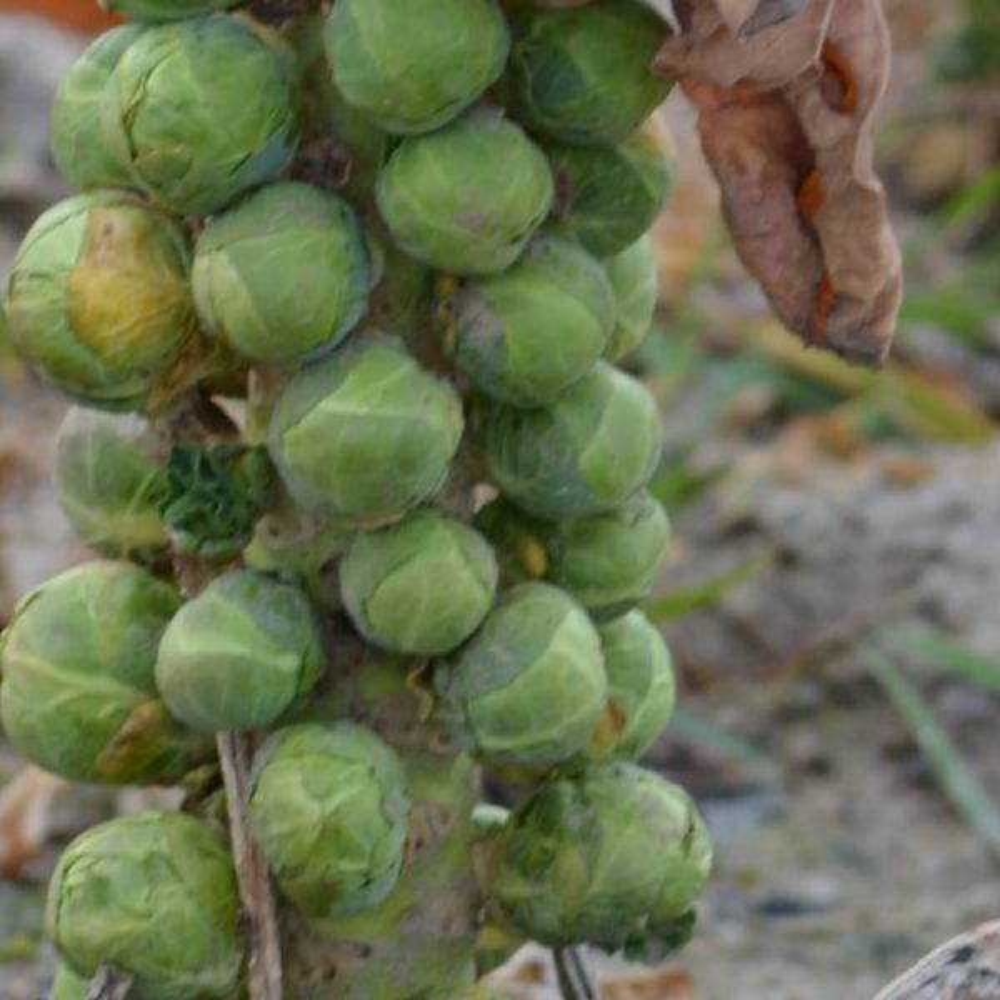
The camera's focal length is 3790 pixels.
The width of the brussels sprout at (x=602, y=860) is 40 mm.
